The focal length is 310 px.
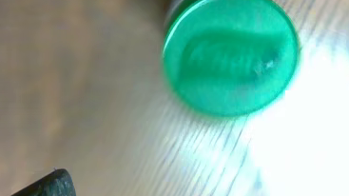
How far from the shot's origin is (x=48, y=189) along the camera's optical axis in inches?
3.56

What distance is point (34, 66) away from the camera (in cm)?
24.2

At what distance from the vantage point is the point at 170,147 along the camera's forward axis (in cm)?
26.7

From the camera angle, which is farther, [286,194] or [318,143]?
[286,194]

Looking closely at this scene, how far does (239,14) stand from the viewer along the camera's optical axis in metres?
0.14

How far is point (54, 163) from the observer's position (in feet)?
0.91

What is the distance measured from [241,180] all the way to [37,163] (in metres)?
0.17

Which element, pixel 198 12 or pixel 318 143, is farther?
pixel 318 143

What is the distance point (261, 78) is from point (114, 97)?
0.13m

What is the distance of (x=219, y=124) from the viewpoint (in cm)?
25.6

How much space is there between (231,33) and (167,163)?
0.532 ft

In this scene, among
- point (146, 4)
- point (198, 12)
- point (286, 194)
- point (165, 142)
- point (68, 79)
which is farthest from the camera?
point (286, 194)

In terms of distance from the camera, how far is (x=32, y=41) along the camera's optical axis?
0.766 feet

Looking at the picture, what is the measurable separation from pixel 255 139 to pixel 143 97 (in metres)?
0.10

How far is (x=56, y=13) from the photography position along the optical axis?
0.22m

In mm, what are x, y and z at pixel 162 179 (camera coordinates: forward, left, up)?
(282, 10, -71)

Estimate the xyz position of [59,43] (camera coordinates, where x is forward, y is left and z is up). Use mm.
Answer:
(233, 81, 40)
